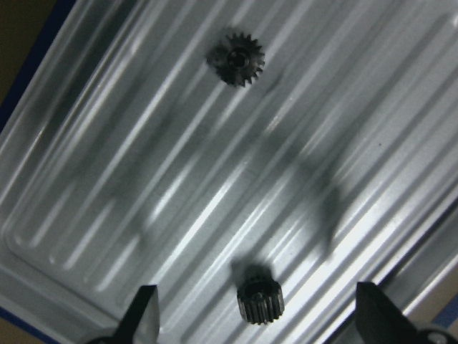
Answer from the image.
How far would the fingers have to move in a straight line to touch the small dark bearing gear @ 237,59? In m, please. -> 0.107 m
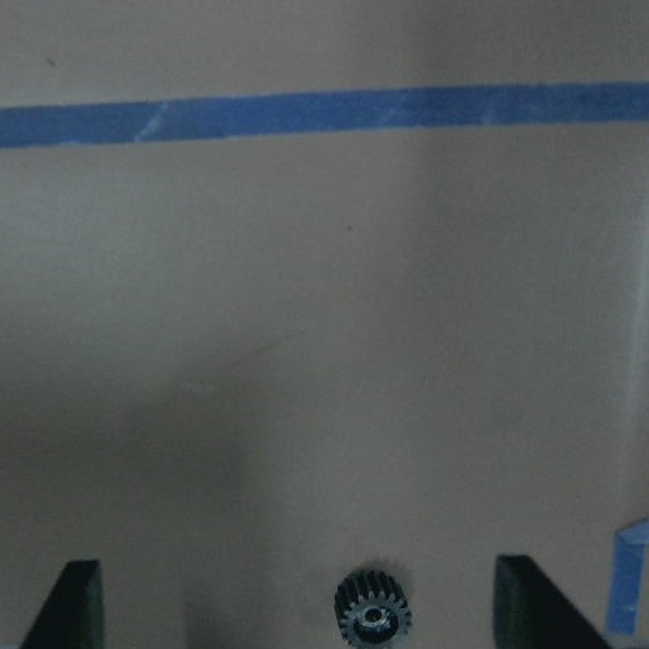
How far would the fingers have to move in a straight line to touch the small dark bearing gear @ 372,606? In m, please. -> 0.050 m
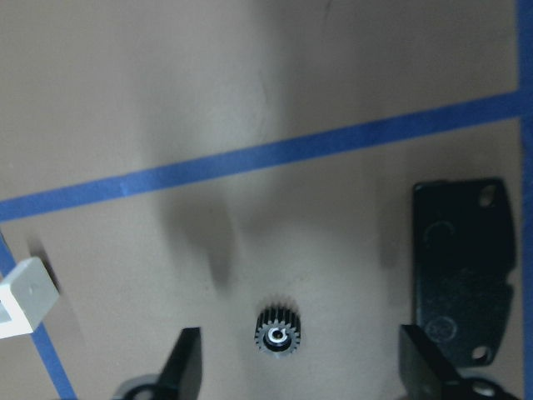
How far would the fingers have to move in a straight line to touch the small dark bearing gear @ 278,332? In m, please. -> 0.024 m
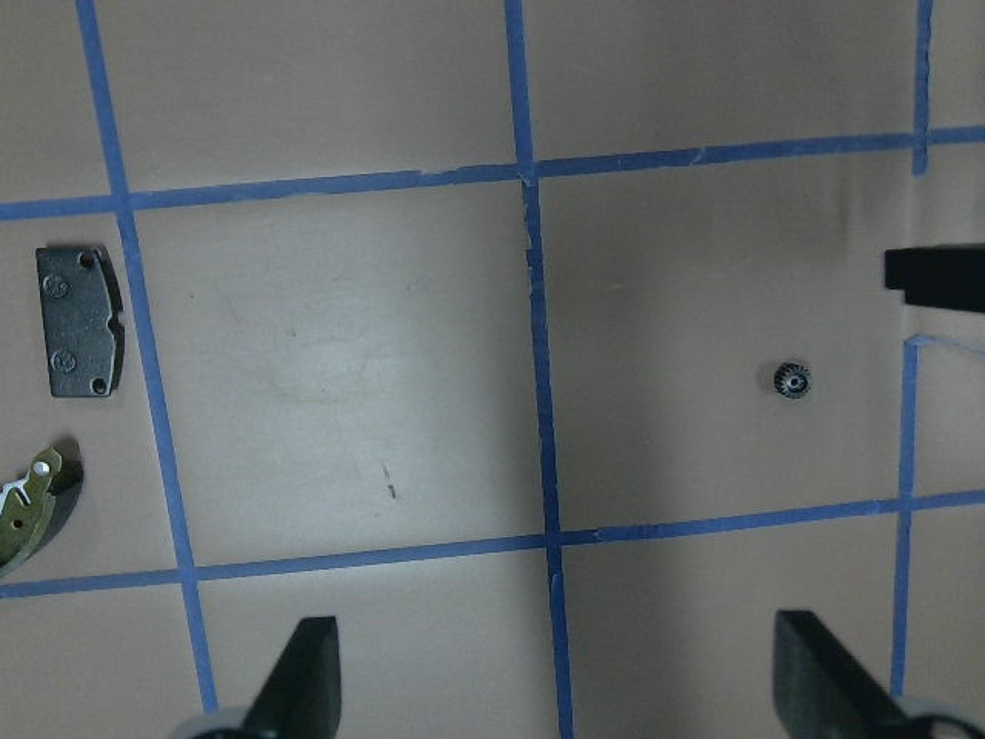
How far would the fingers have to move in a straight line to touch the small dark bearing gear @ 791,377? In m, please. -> 0.350 m
